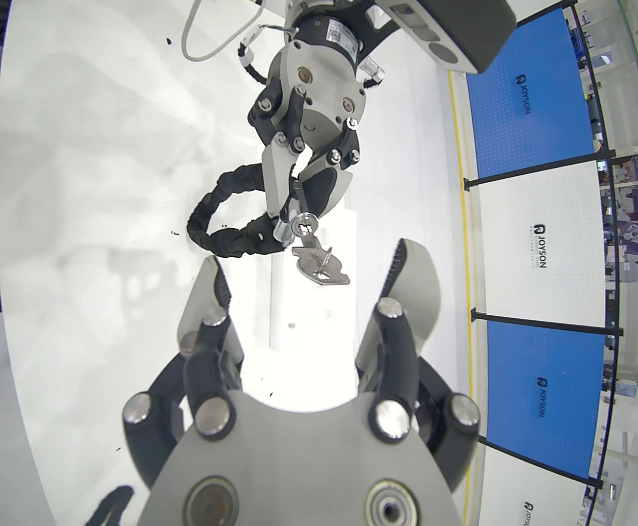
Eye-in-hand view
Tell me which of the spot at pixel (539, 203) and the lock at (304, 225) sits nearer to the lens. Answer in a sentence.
Measured from the camera, the closer of the spot at pixel (539, 203) and the lock at (304, 225) is the lock at (304, 225).
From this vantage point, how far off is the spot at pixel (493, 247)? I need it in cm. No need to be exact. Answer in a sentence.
Seen from the camera, the spot at pixel (493, 247) lies at a depth of 261 cm.
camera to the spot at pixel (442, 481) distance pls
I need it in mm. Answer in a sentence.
From the lens, the spot at pixel (442, 481) is about 46 mm away.
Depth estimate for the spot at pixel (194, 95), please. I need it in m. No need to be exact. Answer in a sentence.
The estimated depth of the spot at pixel (194, 95) from the camera is 0.40 m.
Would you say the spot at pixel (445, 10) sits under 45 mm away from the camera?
no
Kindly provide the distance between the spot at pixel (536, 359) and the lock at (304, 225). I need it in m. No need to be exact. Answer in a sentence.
The vector from the spot at pixel (536, 359) to the lock at (304, 225) has a length of 3.37 m.
